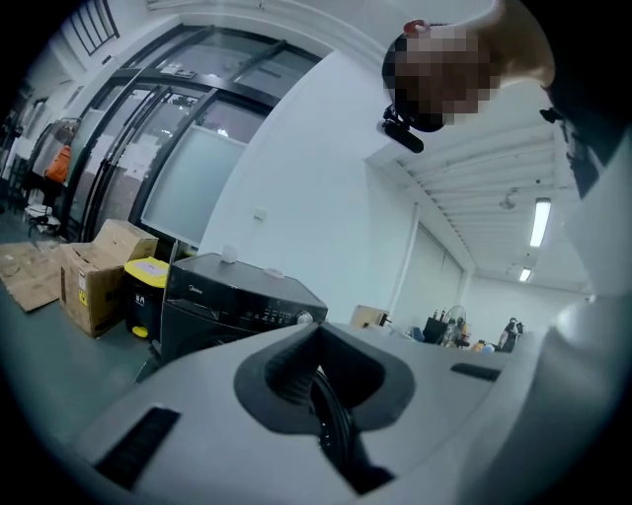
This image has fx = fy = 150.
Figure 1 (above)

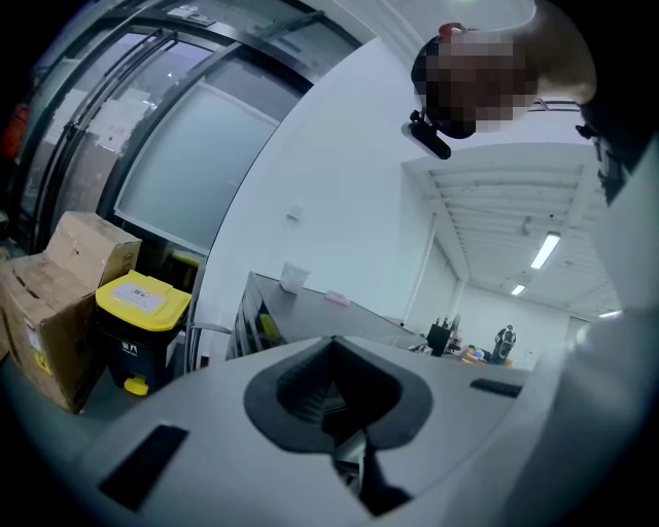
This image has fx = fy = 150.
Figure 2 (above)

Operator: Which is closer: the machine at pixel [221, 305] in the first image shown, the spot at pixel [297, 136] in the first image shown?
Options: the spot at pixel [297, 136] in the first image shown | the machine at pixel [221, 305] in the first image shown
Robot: the machine at pixel [221, 305] in the first image shown
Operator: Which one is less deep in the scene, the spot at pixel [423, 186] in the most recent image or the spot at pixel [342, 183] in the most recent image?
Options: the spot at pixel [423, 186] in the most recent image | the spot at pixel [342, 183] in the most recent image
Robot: the spot at pixel [342, 183] in the most recent image
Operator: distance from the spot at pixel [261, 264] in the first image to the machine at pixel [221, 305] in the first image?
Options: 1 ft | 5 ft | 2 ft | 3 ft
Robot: 3 ft
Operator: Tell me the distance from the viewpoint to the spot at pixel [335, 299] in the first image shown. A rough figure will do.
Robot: 5 ft
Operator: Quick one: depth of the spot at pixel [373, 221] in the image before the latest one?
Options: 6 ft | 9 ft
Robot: 6 ft
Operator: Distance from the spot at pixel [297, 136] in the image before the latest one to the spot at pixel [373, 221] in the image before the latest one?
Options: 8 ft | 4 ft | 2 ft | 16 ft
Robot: 4 ft
